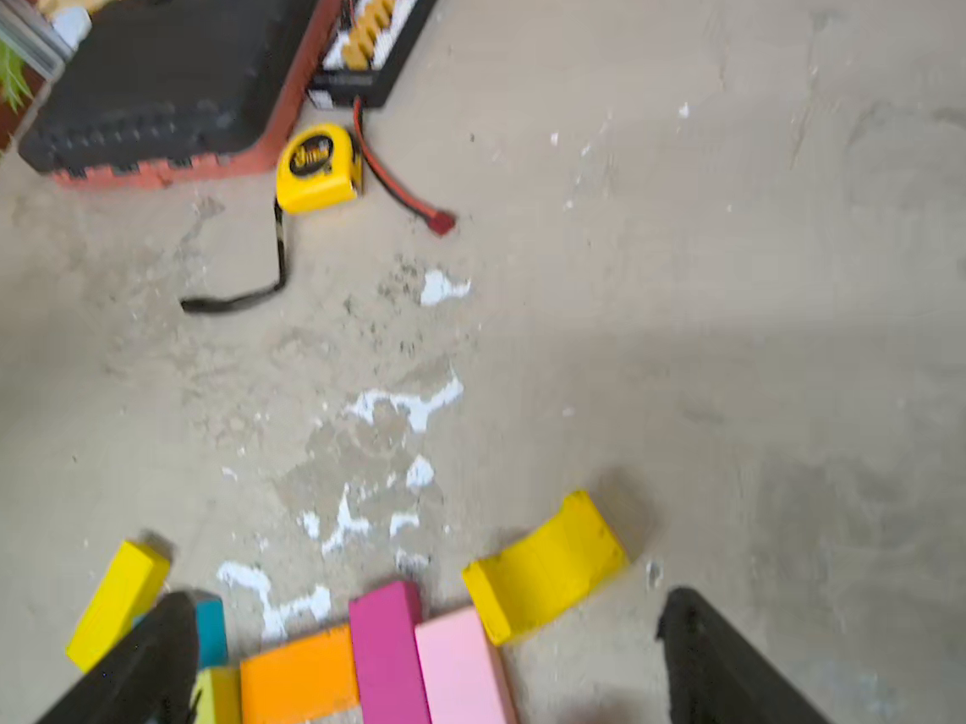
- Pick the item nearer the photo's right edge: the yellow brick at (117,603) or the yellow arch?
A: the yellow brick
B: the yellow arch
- B: the yellow arch
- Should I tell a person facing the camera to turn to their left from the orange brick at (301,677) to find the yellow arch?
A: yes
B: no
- A: yes
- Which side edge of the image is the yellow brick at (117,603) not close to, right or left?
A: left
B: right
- B: right
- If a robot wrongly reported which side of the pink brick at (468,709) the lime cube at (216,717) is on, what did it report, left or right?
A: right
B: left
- A: right
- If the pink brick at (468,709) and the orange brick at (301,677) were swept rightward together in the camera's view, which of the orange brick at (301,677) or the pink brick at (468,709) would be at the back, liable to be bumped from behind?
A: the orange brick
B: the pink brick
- A: the orange brick
